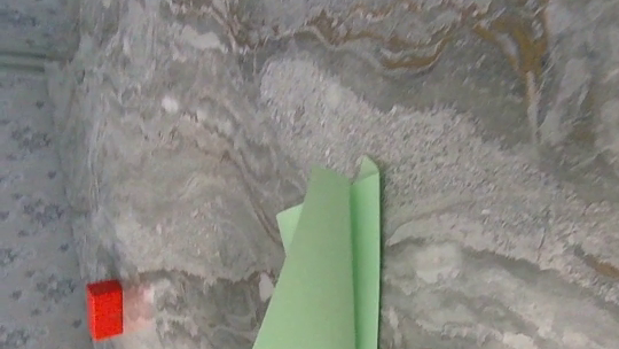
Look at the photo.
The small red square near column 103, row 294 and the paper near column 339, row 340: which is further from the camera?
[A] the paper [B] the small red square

[B]

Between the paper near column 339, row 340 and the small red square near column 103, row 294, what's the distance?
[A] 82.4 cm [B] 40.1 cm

[B]

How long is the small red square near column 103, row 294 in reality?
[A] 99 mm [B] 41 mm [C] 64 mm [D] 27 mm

[C]

